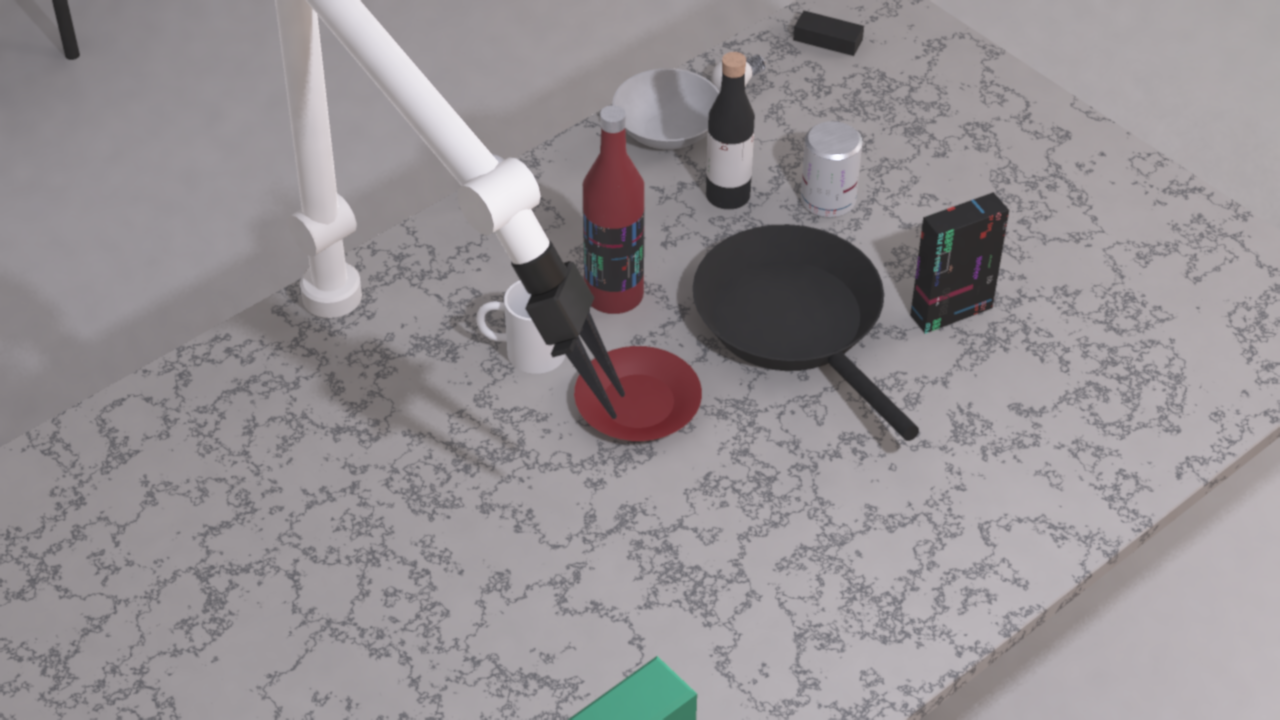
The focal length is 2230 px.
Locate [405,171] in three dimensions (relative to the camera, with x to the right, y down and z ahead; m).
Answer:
(-0.422, -0.339, 4.004)

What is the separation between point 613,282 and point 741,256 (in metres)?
0.188

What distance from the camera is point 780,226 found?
2.865 meters

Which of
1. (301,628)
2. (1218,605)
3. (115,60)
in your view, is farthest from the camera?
(115,60)

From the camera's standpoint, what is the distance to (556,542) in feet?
8.432

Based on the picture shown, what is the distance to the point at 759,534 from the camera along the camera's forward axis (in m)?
2.579

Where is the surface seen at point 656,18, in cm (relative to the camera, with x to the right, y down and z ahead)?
(3.2, -66.0, 430.4)

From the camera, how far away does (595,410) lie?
2.694 meters

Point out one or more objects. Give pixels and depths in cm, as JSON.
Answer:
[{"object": "box", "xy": [828, 33], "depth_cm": 315.8}, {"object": "can", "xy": [831, 169], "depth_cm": 287.3}]

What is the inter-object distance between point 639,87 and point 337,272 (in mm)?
546

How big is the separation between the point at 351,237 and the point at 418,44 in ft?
1.754

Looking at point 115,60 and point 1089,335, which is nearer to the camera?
point 1089,335

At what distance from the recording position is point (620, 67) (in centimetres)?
420.4

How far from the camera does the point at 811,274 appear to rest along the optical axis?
2.863 m

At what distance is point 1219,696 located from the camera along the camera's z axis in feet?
10.644

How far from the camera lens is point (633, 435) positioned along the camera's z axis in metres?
2.662

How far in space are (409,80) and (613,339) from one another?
58.2 centimetres

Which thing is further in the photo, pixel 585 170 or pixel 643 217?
pixel 585 170
